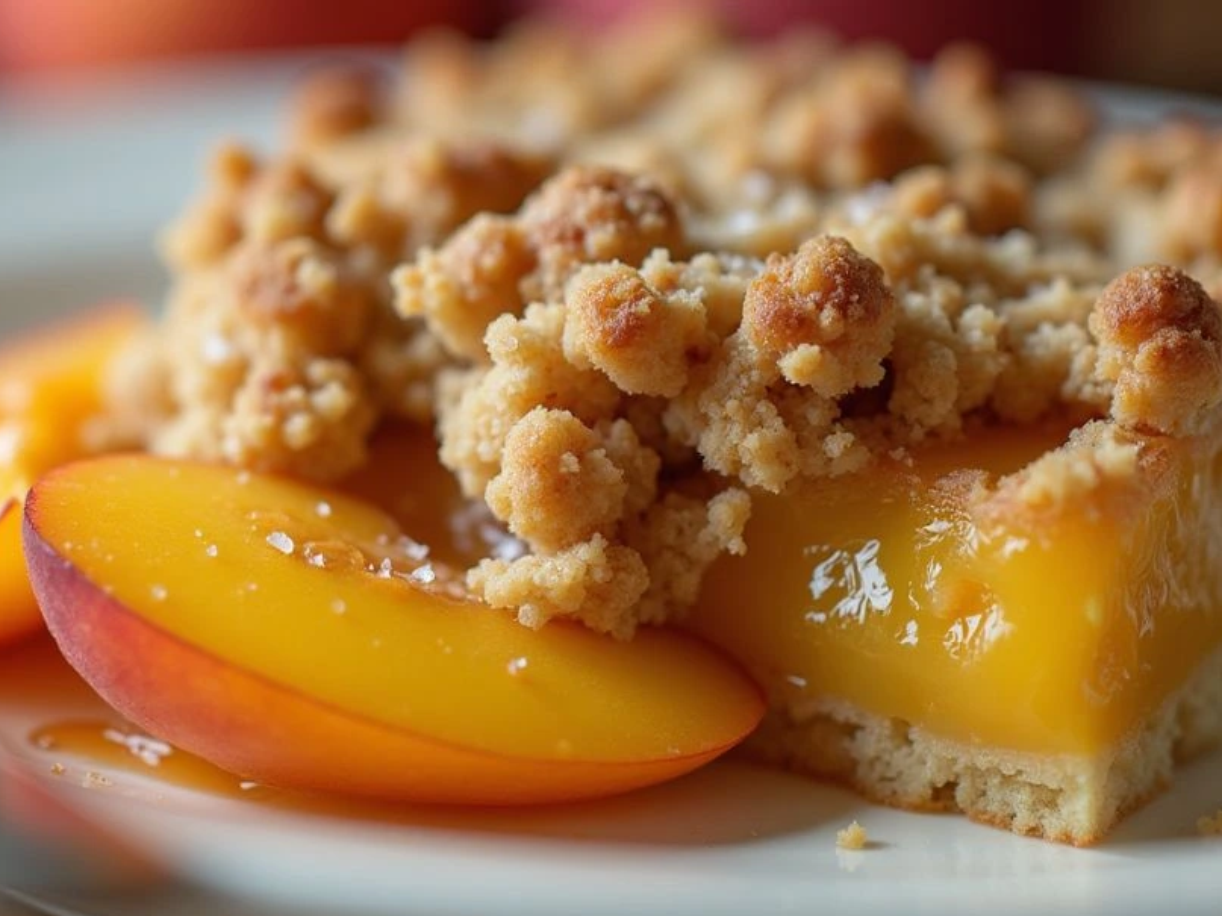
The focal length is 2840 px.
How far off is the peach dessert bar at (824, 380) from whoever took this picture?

Close to 0.236m.

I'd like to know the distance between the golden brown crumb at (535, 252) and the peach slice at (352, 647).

Somewhere around 0.044m.

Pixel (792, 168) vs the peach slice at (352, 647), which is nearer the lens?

The peach slice at (352, 647) is nearer.

